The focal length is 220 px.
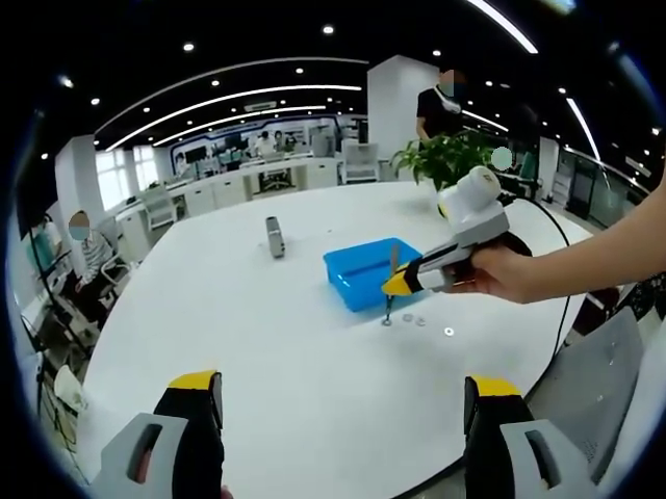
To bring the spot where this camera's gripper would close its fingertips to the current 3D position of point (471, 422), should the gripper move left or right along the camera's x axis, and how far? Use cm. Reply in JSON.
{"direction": "right", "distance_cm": 4.7}

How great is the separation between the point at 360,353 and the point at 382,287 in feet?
0.31

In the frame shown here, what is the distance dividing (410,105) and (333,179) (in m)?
1.56

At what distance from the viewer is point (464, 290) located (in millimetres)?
259

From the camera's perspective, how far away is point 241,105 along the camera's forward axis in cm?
385.5

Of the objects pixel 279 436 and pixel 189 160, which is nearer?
pixel 279 436

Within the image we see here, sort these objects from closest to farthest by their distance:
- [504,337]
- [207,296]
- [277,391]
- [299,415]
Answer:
1. [299,415]
2. [277,391]
3. [504,337]
4. [207,296]

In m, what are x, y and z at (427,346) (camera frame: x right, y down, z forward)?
(0.116, 0.107, 0.284)

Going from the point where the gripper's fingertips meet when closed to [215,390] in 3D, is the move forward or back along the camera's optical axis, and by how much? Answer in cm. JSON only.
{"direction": "back", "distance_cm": 3.6}

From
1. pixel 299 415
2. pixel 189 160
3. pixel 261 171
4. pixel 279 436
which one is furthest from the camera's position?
pixel 189 160

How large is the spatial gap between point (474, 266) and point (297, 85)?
206.23 inches

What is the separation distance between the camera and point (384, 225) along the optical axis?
0.65 meters

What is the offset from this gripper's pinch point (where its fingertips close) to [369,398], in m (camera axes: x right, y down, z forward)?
(0.025, 0.091, 0.110)

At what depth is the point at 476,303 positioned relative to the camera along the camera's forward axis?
35.0cm

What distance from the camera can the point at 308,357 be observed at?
0.915 ft

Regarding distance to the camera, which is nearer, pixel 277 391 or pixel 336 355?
pixel 277 391

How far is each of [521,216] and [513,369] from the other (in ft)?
3.09

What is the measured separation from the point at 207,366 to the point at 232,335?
0.225ft

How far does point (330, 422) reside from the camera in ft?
0.66

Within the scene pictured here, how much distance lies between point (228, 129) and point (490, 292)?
6.13m

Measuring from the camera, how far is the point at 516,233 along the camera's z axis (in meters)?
0.62

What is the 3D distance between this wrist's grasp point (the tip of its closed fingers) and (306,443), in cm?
14.8

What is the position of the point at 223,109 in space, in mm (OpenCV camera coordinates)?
(-3050, -4038, 3749)

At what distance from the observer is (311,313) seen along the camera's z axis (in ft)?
1.15

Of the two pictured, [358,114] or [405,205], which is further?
[358,114]

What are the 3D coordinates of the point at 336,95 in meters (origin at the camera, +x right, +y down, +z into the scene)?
(-0.214, -4.339, 4.144)

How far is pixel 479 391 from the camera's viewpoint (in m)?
0.07
